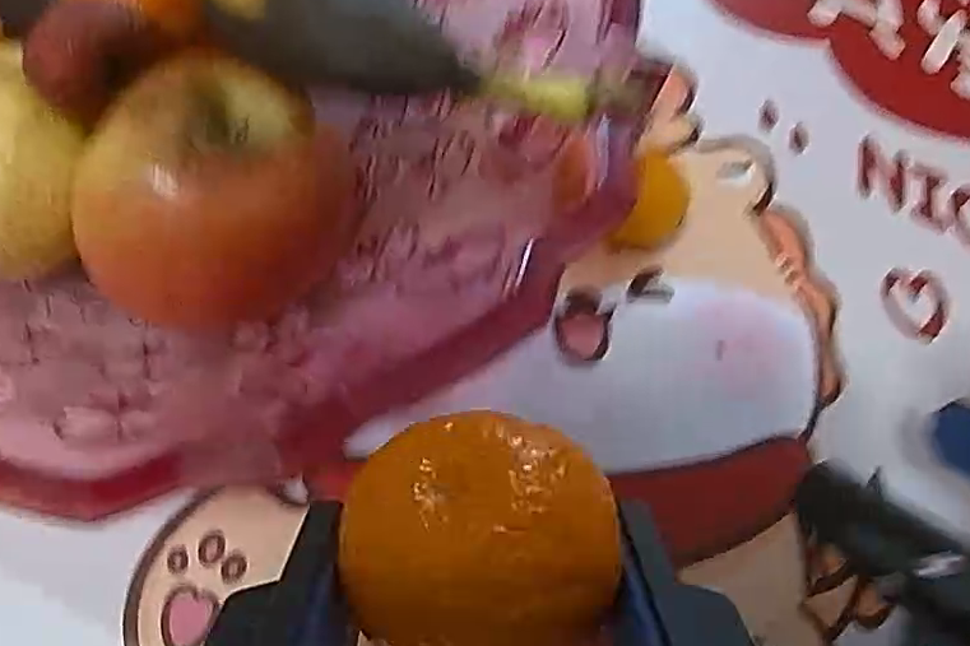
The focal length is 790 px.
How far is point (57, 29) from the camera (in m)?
0.152
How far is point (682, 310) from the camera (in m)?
0.236
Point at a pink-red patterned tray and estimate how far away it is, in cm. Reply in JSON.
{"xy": [35, 398], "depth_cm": 16.1}
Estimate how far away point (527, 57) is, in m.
0.218
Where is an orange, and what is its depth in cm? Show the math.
Location: (481, 524)
Endpoints: (344, 506), (616, 590)
Span in the image = sqrt((616 - 344)^2 + (590 - 506)^2) = 285 px
Physical span: about 3.8 cm
Distance = focal length * physical span / span in the image = 790 * 3.8 / 285 = 10.5 cm
